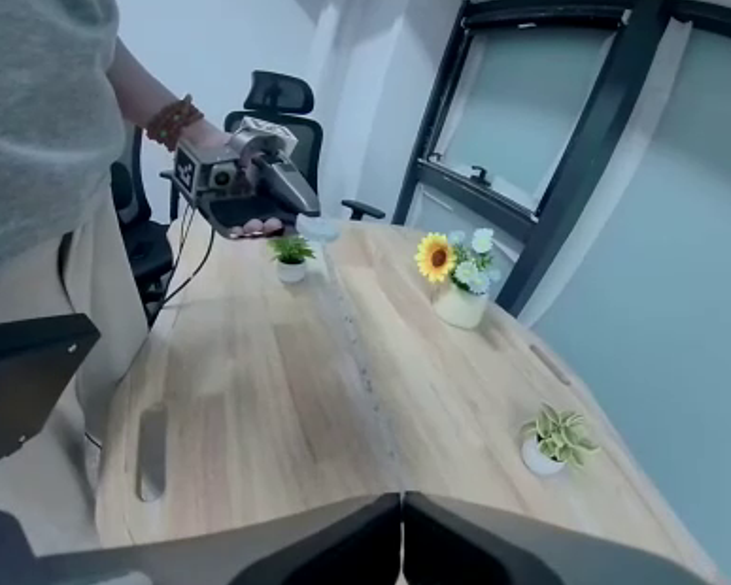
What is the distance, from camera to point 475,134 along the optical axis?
1190mm

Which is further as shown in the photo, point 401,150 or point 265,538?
point 401,150

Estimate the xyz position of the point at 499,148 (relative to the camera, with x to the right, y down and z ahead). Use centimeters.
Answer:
(52.2, -61.1, 107.0)

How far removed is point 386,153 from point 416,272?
3.123 ft

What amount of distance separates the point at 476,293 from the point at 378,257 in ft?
0.977

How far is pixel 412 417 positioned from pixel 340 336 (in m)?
0.175

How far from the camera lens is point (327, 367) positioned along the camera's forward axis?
0.389 m

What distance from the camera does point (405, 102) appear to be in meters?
1.291

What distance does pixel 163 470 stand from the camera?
22.3cm

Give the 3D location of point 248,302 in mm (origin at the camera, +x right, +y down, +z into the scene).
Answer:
(-197, 13, 476)

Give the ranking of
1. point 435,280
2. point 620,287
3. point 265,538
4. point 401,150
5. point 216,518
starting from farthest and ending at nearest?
point 401,150 > point 620,287 > point 435,280 > point 216,518 > point 265,538

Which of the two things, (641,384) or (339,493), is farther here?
(641,384)

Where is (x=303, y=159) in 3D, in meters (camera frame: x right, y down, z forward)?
(-0.303, -0.643, 1.369)

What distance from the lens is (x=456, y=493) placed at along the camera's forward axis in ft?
0.833

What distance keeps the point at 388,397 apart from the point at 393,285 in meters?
0.306

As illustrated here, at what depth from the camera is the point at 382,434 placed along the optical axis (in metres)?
0.309

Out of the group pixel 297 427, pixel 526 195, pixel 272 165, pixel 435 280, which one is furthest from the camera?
pixel 526 195

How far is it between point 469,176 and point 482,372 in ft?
3.403

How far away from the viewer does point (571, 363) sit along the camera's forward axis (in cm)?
77.6

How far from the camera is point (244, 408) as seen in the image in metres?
0.307

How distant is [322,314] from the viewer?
48.9cm

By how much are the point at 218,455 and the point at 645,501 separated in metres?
0.614

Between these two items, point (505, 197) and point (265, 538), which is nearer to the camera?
point (265, 538)
